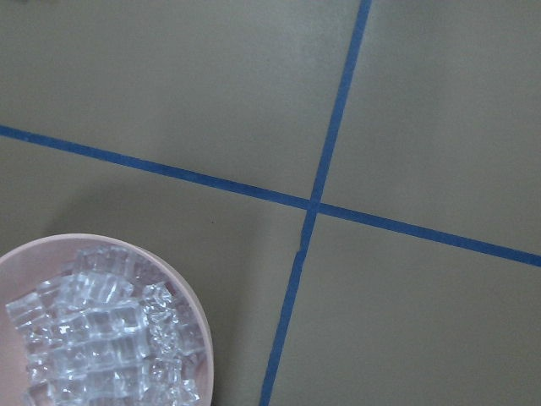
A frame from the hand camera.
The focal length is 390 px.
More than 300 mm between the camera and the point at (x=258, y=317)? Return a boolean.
True
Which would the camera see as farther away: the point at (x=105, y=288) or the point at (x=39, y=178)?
The point at (x=39, y=178).
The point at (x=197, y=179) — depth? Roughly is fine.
378 mm.
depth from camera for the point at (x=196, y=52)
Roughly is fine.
381 mm.
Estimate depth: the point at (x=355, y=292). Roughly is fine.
369 mm.
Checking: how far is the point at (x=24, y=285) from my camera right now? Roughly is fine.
328 mm.
